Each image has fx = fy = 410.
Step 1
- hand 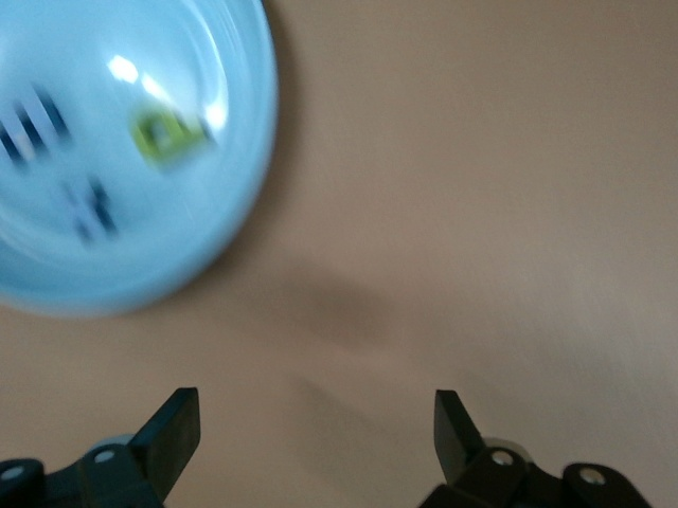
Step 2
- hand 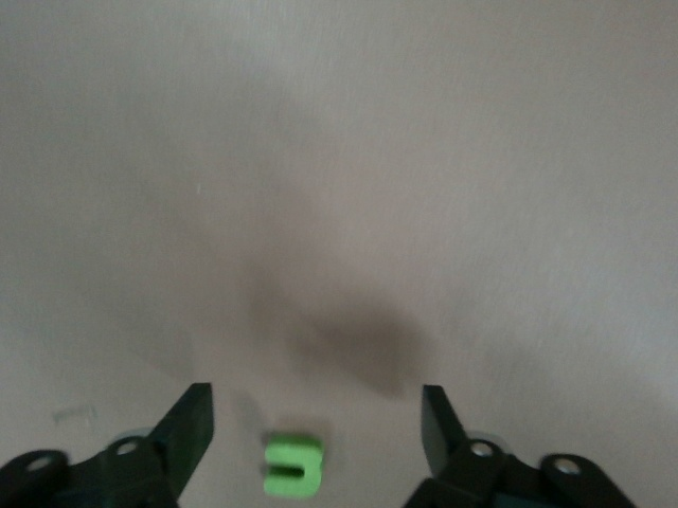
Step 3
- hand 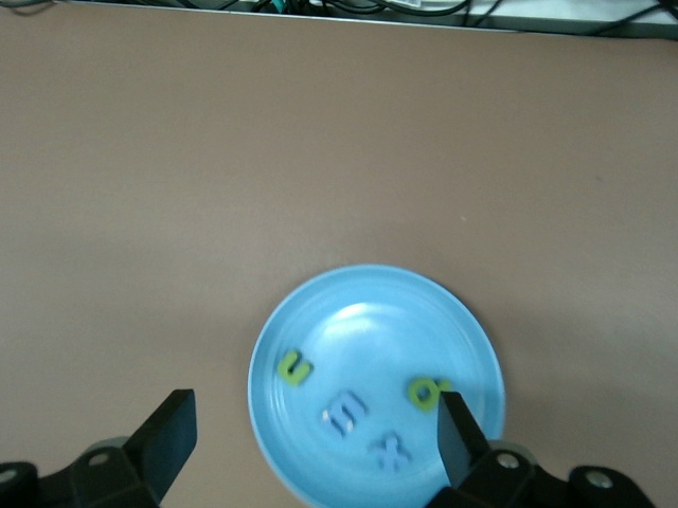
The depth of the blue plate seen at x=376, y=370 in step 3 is 336 mm.
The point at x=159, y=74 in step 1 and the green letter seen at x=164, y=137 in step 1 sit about 30 mm from each other.
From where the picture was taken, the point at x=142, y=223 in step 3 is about 389 mm away.
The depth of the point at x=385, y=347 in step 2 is 161 mm.
